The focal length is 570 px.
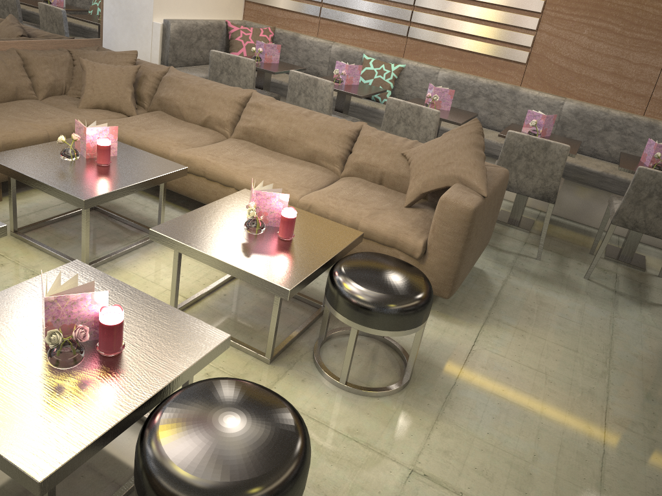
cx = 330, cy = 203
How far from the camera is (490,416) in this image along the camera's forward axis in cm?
221

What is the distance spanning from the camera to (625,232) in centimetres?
433

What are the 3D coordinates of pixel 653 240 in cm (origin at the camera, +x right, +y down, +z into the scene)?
(240, 28, 425)

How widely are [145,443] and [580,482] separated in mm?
1517

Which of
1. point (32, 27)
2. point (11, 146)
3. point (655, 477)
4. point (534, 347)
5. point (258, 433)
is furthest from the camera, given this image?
point (32, 27)

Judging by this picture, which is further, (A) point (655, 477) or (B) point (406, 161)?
(B) point (406, 161)

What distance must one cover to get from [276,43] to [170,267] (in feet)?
10.9

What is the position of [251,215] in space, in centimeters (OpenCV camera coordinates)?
(-32, 5, 232)

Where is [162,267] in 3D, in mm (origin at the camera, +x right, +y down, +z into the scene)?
(-824, 317, 2796)

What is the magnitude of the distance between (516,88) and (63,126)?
341cm

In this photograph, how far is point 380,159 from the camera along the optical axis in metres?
3.19

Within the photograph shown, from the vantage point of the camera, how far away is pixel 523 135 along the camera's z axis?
3.46 m

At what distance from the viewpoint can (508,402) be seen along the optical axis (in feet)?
7.58

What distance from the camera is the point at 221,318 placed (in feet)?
8.18

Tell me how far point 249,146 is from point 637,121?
2.96m

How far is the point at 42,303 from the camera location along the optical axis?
1570mm

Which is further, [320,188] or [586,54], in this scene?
[586,54]

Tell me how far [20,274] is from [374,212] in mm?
1652

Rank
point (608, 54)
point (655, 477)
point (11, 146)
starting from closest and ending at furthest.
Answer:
point (655, 477), point (11, 146), point (608, 54)

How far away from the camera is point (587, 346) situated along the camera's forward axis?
9.20ft

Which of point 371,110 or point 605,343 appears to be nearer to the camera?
point 605,343

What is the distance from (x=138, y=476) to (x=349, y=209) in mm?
1765

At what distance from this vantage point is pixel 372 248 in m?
2.81
